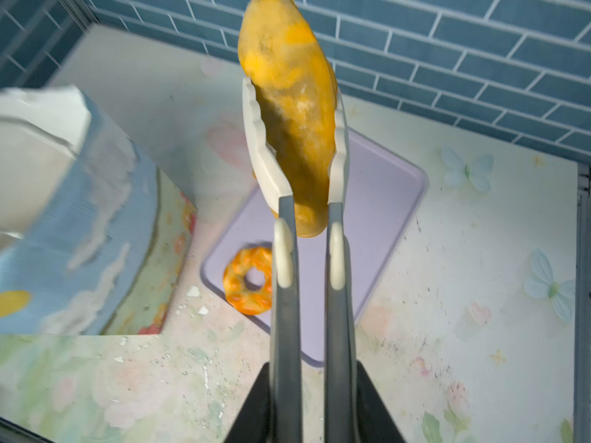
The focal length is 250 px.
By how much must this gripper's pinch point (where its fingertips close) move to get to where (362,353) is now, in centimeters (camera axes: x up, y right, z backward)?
(-14.6, 10.4, -29.8)

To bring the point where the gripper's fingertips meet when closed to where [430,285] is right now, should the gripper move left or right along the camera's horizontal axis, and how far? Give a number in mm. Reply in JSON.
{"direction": "right", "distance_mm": 231}

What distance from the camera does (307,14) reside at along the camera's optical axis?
44.4cm

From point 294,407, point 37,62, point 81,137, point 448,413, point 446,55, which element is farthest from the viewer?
point 37,62

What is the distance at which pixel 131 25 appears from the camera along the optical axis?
62.1 cm

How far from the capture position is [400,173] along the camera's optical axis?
0.486 metres

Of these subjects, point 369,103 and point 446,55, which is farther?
point 369,103

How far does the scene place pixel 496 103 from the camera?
0.453 metres

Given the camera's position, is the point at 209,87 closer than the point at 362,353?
No

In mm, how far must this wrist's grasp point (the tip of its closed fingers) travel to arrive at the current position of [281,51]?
137

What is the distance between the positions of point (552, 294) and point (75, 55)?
1.090m

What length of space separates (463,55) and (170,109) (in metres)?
0.561

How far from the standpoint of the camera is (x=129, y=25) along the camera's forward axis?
2.046ft

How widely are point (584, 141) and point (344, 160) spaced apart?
2.084ft

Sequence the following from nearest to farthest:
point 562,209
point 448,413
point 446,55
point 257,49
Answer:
1. point 257,49
2. point 448,413
3. point 446,55
4. point 562,209

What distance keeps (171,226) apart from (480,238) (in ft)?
1.721

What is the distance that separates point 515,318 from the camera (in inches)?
15.61

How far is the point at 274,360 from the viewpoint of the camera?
0.231 ft

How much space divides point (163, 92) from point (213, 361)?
52.7 cm

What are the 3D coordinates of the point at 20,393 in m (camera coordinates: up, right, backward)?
(-0.249, -0.425, -0.399)

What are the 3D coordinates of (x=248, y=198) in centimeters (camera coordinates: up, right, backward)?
(3.9, -8.7, -47.7)

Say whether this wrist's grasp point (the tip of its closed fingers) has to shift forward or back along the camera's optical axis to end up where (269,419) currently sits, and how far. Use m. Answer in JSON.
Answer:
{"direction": "back", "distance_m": 0.023}

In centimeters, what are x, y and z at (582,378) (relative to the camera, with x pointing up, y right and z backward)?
(-23.9, 46.8, -36.8)

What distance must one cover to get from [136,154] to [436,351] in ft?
1.615

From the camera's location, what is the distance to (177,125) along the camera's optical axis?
539mm

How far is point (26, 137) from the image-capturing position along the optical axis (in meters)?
0.282

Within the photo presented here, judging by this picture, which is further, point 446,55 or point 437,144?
point 437,144
